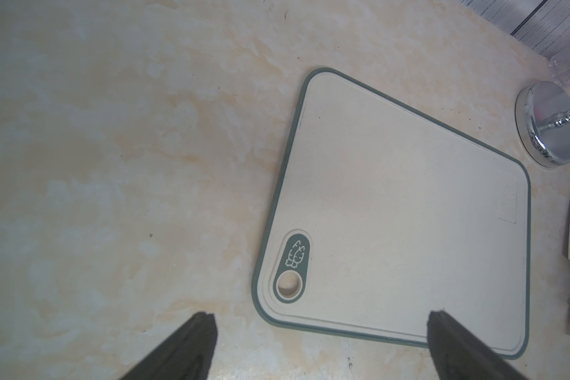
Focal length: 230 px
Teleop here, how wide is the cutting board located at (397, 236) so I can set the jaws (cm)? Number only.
28.1

